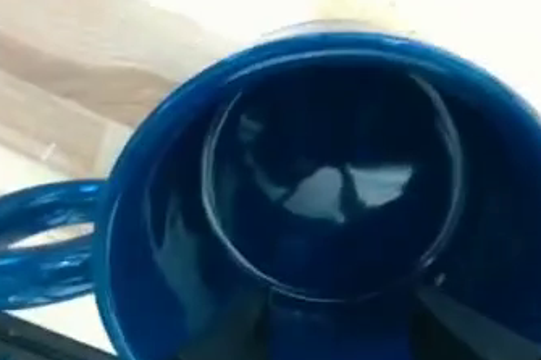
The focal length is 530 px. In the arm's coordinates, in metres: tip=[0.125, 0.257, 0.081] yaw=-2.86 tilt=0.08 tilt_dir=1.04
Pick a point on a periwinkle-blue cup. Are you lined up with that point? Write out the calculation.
Periwinkle-blue cup: at (343, 173)
Going straight down, the gripper lands at: (348, 205)
Error right in the picture ≈ -0.002 m
Error up in the picture ≈ 0.010 m
Picture right, in the arm's axes = (cos(yaw), sin(yaw)) = (cos(-2.86), sin(-2.86)) = (-0.961, -0.278)
Picture up, in the arm's axes = (-sin(yaw), cos(yaw)) = (0.278, -0.961)
Move = error right × picture right + error up × picture up = -0.002 × (-0.961, -0.278) + 0.010 × (0.278, -0.961) = (0.005, -0.009) m
New position = tip + move = (0.125, 0.257) + (0.005, -0.009) = (0.130, 0.248) m
Distance to move = √(0.005² + (-0.009)²) = 0.010 m
Lined up (within 0.02 m)? 0.010 < 0.02, so yes
